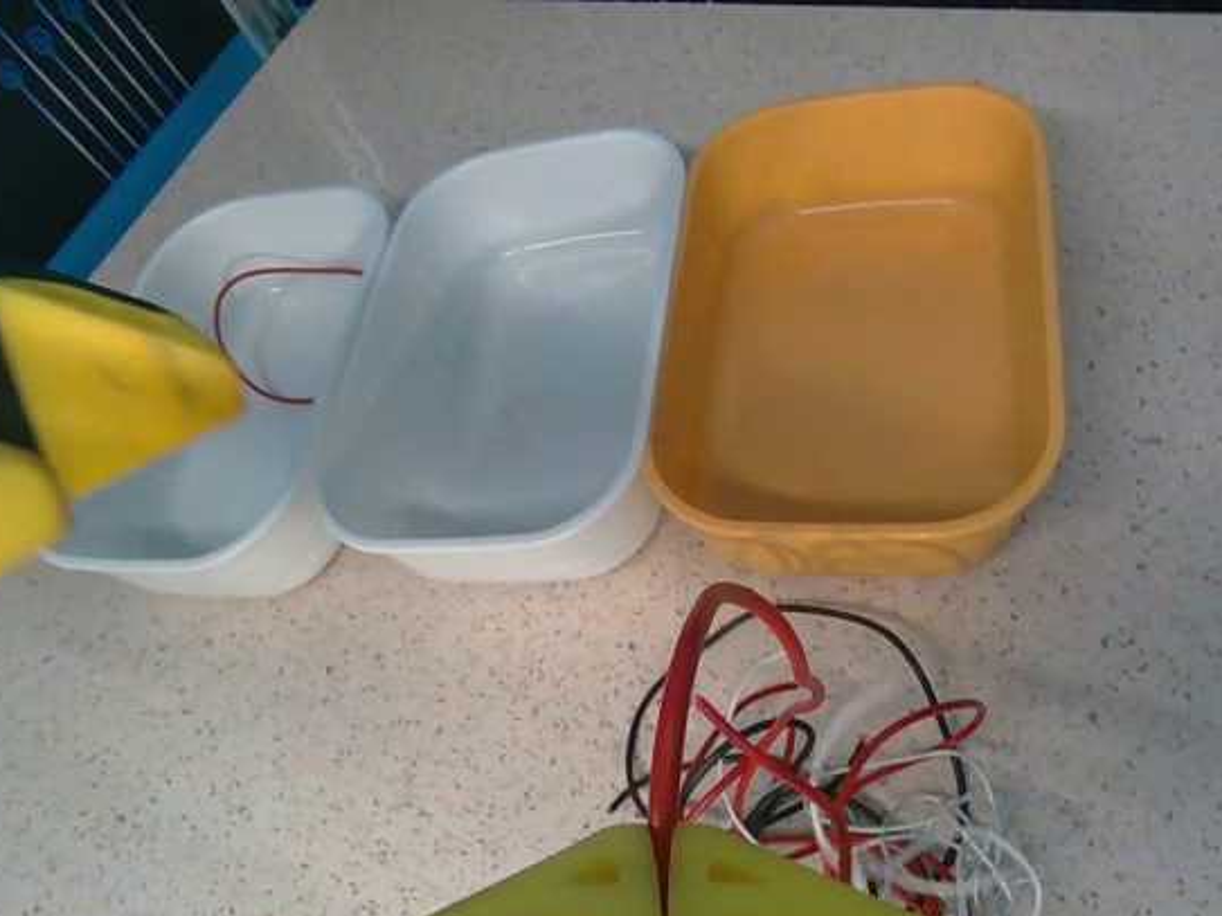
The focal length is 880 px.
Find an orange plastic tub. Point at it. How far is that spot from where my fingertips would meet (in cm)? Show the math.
Where the fingertips would meet: at (666, 876), depth ≈ 9.3 cm
Orange plastic tub: at (863, 406), depth ≈ 41.9 cm
Forward = object depth − fingertip depth = 41.9 − 9.3 = 32.6 cm
Right of the fingertips ≈ 9.8 cm
Down from the fingertips ≈ -10.2 cm
Straight-line distance = √(forward² + right² + down²) = √(32.6² + 9.8² + (-10.2)²) = 35.5 cm
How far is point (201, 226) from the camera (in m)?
0.53
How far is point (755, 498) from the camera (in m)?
0.41
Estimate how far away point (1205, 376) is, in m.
0.39
